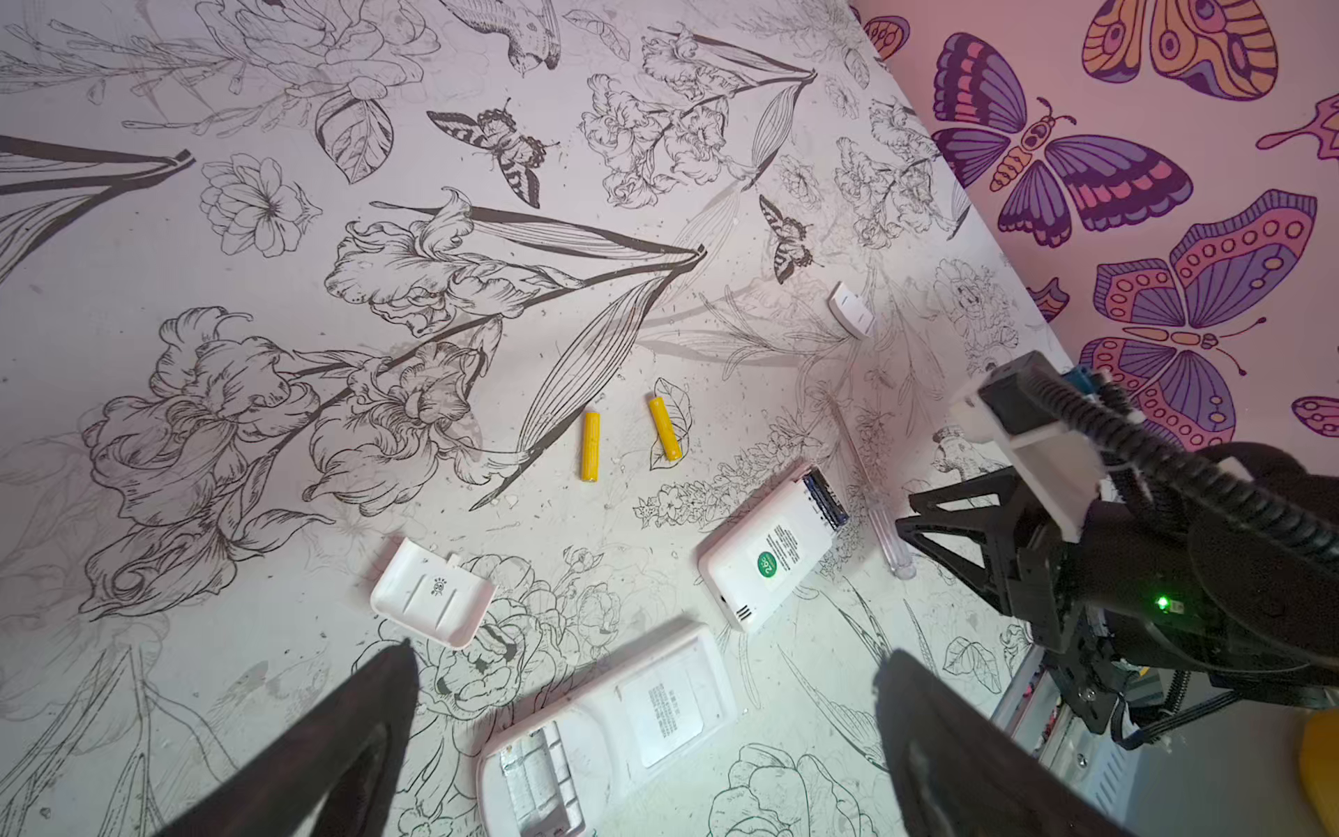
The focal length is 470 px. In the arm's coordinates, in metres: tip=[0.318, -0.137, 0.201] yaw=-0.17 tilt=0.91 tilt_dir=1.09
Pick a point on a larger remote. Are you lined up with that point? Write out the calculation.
Larger remote: pixel (636, 709)
Going straight down, the gripper lands at: (508, 639)
Error right in the picture ≈ 0.070 m
Error up in the picture ≈ -0.035 m
Picture right, in the arm's axes = (cos(yaw), sin(yaw)) = (cos(-0.17), sin(-0.17)) = (0.986, -0.169)
Picture up, in the arm's axes = (-sin(yaw), cos(yaw)) = (0.169, 0.986)
Move = error right · picture right + error up · picture up = 0.070 · (0.986, -0.169) + (-0.035) · (0.169, 0.986) = (0.063, -0.046) m
Goal = tip + move = (0.318, -0.137) + (0.063, -0.046) = (0.381, -0.183) m
Distance to move = √(0.063² + (-0.046)²) = 0.078 m
Lined up (within 0.02 m)? 0.078 ≥ 0.02, so no
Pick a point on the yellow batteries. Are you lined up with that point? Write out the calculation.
Yellow batteries: pixel (591, 444)
Going straight down, the gripper lands at: (508, 639)
Error right in the picture ≈ 0.040 m
Error up in the picture ≈ 0.106 m
Picture right, in the arm's axes = (cos(yaw), sin(yaw)) = (cos(-0.17), sin(-0.17)) = (0.986, -0.169)
Picture up, in the arm's axes = (-sin(yaw), cos(yaw)) = (0.169, 0.986)
Move = error right · picture right + error up · picture up = 0.040 · (0.986, -0.169) + 0.106 · (0.169, 0.986) = (0.057, 0.098) m
Goal = tip + move = (0.318, -0.137) + (0.057, 0.098) = (0.375, -0.039) m
Distance to move = √(0.057² + 0.098²) = 0.113 m
Lined up (within 0.02 m)? 0.113 ≥ 0.02, so no
